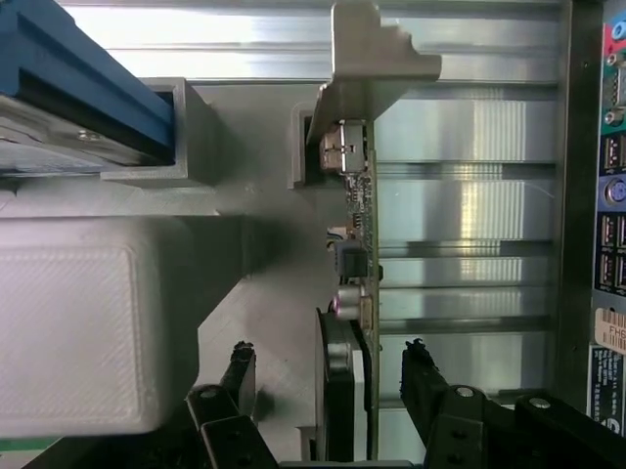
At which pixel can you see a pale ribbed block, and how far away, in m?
[67,323], 0.047 m

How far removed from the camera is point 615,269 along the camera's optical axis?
0.554ft

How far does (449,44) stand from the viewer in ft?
0.619

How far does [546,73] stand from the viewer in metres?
0.191

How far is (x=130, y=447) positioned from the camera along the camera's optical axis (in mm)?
82

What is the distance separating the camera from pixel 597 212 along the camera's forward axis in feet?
0.585

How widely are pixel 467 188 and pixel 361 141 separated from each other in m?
0.109

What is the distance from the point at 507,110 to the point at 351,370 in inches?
6.09

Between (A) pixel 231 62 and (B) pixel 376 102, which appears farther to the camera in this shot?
(A) pixel 231 62

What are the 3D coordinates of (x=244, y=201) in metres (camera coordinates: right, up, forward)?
(-0.033, 0.018, 0.186)

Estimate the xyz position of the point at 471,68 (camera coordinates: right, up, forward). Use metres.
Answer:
(0.079, 0.085, 0.190)

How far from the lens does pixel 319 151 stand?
14.5 cm

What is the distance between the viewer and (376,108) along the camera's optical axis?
0.091 meters

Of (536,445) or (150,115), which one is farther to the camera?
(150,115)

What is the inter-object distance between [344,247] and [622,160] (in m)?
0.135

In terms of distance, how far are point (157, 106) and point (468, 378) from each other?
7.57 inches

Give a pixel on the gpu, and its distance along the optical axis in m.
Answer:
(363, 224), 0.116 m

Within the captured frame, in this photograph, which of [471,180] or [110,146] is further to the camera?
[471,180]

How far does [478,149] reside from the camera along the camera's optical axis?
0.193 meters
